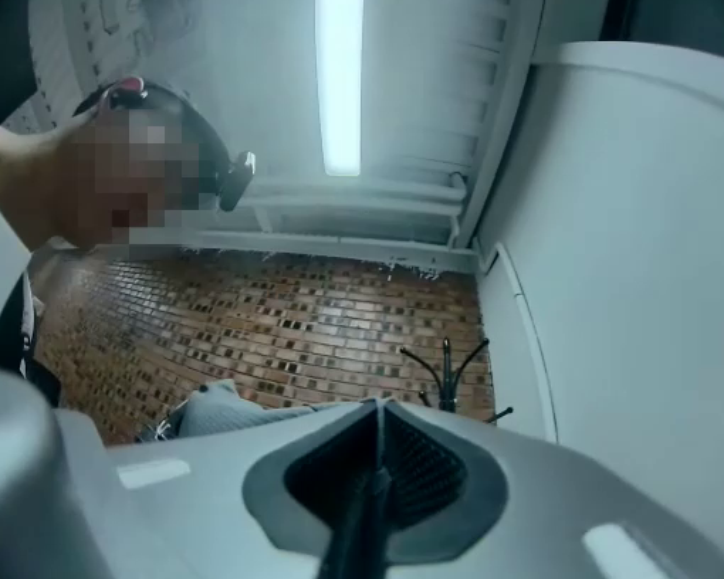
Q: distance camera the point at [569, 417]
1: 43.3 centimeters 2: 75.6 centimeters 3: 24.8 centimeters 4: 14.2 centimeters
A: 1: 43.3 centimeters
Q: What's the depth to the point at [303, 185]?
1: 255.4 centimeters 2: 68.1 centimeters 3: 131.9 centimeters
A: 3: 131.9 centimeters
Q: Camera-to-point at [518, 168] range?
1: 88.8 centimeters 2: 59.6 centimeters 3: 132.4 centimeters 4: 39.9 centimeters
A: 1: 88.8 centimeters
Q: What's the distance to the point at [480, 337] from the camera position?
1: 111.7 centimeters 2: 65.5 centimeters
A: 1: 111.7 centimeters
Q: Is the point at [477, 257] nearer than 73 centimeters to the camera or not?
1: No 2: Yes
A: 1: No
